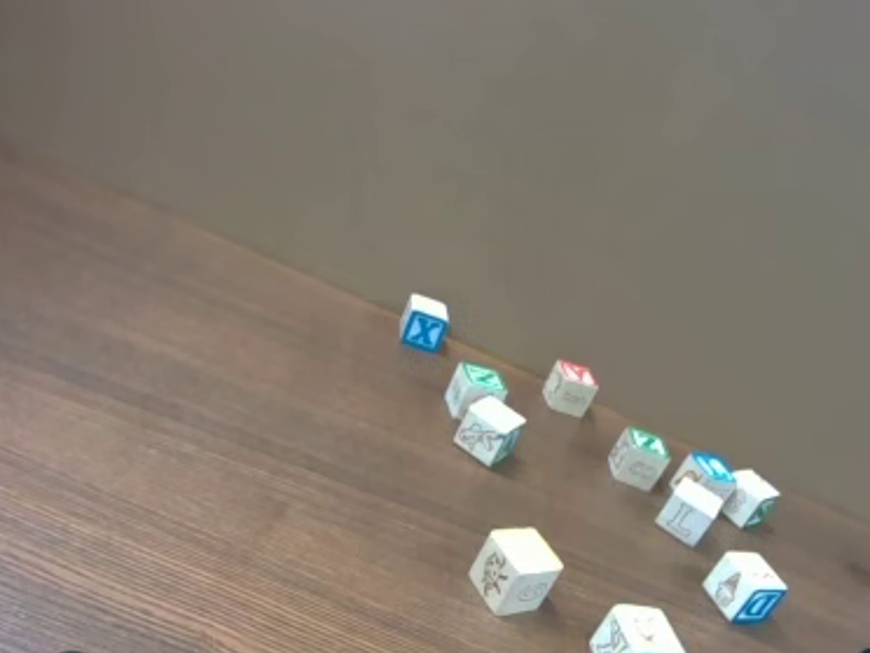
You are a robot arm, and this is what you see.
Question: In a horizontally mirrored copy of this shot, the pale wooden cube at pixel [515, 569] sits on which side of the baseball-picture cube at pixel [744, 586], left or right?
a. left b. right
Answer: b

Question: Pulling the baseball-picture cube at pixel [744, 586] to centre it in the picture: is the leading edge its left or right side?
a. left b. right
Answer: a

